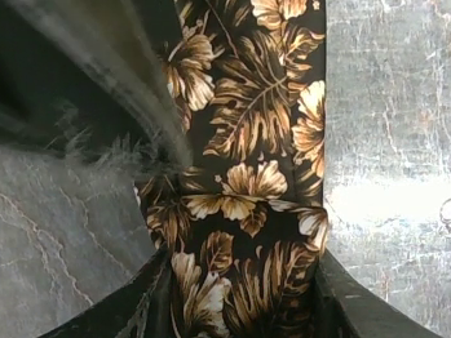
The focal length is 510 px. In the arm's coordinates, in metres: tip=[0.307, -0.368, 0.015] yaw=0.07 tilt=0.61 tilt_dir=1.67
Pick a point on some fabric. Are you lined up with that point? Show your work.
Fabric: at (239, 221)
Going straight down, the gripper lands at: (246, 250)
Error right in the image ≈ -0.001 m
Error up in the image ≈ 0.014 m
Image right, in the arm's axes = (cos(yaw), sin(yaw)) = (cos(0.07), sin(0.07)) = (0.998, 0.070)
Image up, in the arm's axes = (-sin(yaw), cos(yaw)) = (-0.070, 0.998)
Move = error right * image right + error up * image up = -0.001 * (0.998, 0.070) + 0.014 * (-0.070, 0.998) = (-0.002, 0.014) m
New position = tip + move = (0.307, -0.368) + (-0.002, 0.014) = (0.305, -0.354) m
Distance to move = sqrt((-0.002)^2 + 0.014^2) = 0.014 m
Lined up (within 0.02 m)? 0.014 < 0.02, so yes
